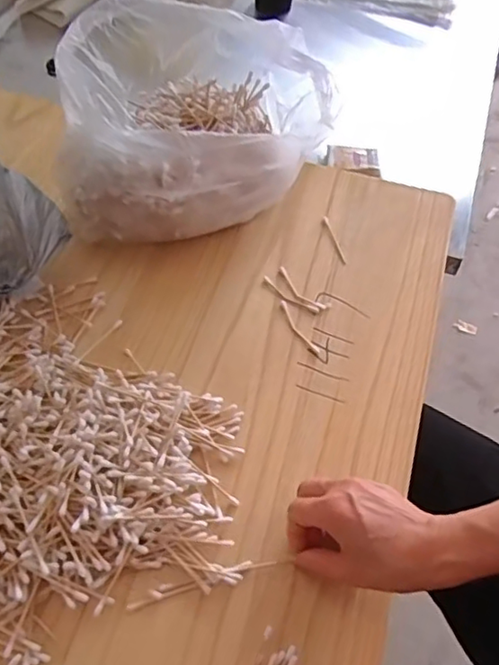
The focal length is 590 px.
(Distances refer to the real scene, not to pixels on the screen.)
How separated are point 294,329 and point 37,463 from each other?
0.861ft

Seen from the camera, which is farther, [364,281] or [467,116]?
[467,116]

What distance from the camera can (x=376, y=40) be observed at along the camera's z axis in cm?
104.8

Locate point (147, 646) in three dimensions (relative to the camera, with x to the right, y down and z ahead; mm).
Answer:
(-73, 225, 420)

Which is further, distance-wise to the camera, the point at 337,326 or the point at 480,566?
the point at 337,326

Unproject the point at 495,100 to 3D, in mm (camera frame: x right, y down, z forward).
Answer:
(653, -614, 1577)

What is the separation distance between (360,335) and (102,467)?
0.274m

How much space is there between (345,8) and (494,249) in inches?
23.12

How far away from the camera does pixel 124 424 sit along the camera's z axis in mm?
483

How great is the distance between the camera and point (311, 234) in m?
0.657

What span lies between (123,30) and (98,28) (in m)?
0.026

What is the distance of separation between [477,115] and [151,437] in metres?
0.919

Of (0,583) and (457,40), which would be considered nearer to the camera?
(0,583)

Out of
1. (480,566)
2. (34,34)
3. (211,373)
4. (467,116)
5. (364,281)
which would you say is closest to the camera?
(480,566)

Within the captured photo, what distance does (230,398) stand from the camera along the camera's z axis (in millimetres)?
537

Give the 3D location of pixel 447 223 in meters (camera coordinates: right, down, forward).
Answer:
(0.220, -0.121, 0.660)

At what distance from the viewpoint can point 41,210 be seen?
0.562 metres

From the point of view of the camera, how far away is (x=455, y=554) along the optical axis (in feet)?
1.191

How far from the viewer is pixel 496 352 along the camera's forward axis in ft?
3.797

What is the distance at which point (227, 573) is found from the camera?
44.4 centimetres

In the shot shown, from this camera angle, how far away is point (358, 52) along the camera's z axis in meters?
1.069

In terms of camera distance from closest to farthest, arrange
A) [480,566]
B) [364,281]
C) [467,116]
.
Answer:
[480,566] → [364,281] → [467,116]

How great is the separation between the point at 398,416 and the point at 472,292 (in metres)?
0.785
